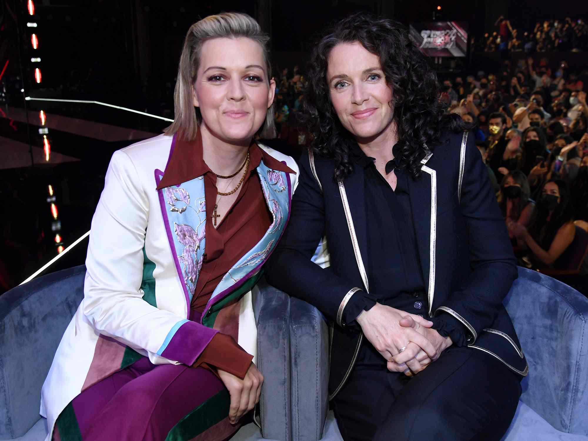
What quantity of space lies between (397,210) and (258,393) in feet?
2.22

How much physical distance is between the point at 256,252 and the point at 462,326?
2.08 feet

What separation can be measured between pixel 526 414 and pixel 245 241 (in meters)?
1.04

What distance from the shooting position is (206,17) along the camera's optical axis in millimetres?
1505

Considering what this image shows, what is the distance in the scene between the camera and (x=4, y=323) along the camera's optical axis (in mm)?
1440

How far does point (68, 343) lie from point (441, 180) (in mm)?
1201

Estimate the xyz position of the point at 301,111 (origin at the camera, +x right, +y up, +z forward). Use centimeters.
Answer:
(3, 44, 203)

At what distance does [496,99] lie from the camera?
3346mm

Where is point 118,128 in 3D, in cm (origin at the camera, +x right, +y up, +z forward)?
(-161, 84, 462)

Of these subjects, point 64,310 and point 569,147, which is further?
point 569,147

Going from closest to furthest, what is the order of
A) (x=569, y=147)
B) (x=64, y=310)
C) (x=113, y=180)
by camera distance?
(x=113, y=180), (x=64, y=310), (x=569, y=147)

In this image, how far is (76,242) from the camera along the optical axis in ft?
12.9

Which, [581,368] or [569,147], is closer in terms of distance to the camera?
[581,368]

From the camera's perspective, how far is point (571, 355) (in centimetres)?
145

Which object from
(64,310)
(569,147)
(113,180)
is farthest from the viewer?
(569,147)

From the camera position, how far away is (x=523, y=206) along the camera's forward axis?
134 inches

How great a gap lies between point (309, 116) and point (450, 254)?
674 millimetres

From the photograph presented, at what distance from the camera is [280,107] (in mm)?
3430

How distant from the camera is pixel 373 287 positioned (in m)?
1.57

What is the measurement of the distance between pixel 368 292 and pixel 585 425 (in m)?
0.73

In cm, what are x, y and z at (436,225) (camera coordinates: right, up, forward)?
(42, -2, 151)

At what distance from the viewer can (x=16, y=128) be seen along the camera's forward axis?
420cm
